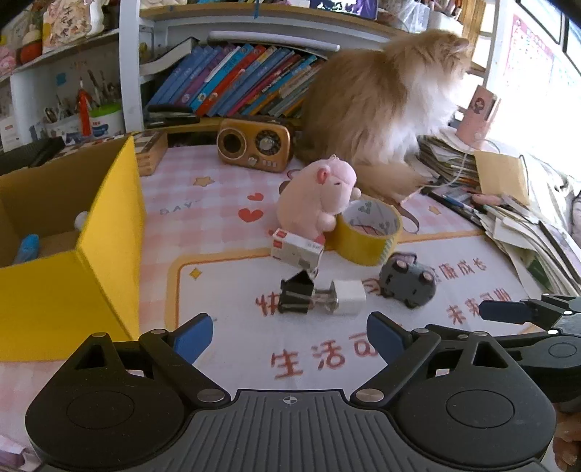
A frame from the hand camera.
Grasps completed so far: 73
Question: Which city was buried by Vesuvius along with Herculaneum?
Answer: Pompeii was buried by the eruption of Vesuvius in AD 79.

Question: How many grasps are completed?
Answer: 73 grasps have been completed so far.

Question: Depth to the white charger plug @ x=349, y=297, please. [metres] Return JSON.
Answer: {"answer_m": 0.234}

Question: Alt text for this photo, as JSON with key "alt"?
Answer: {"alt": "A cluttered desk with a pink plush, a roll of yellow tape, a row of books and a fluffy cat, seen past a black gripper"}

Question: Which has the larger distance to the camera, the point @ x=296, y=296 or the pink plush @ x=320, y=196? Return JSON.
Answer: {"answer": "pink plush"}

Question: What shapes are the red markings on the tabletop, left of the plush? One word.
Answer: Hearts

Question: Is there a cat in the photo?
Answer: Yes, a fluffy cat is at the back of the table.

